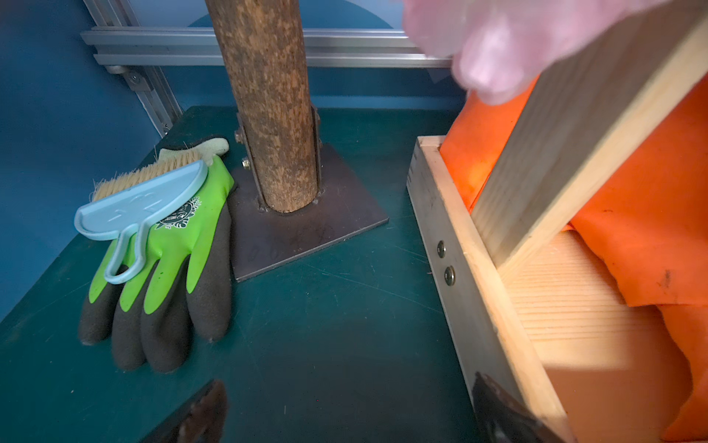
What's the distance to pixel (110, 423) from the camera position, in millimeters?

approximately 143 millimetres

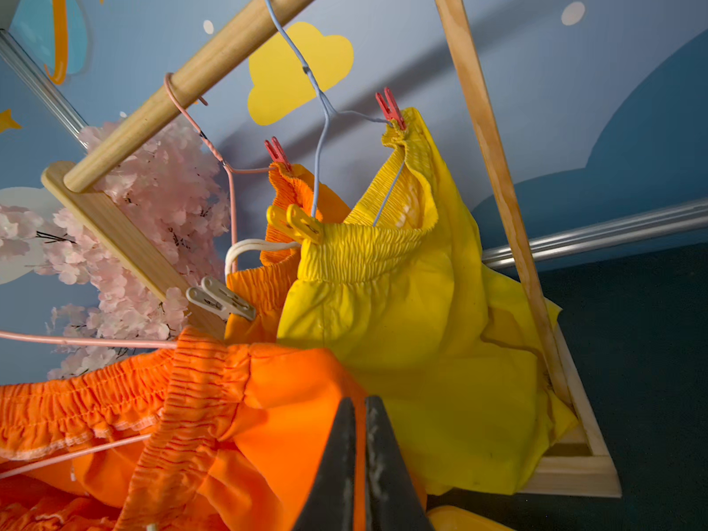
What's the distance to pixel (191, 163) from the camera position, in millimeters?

approximately 576 millimetres

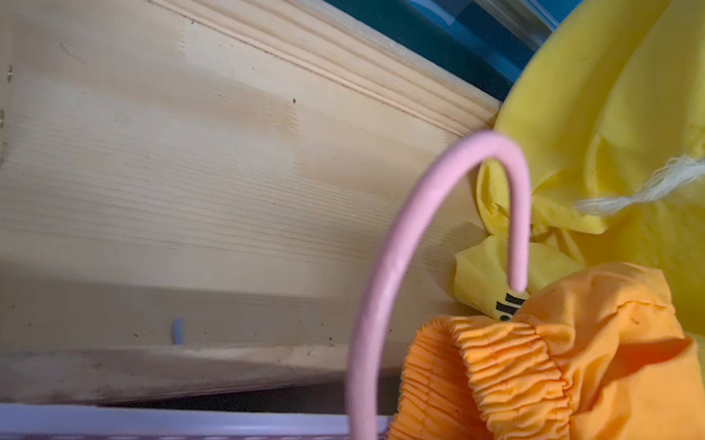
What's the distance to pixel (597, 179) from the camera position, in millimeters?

approximately 321 millimetres

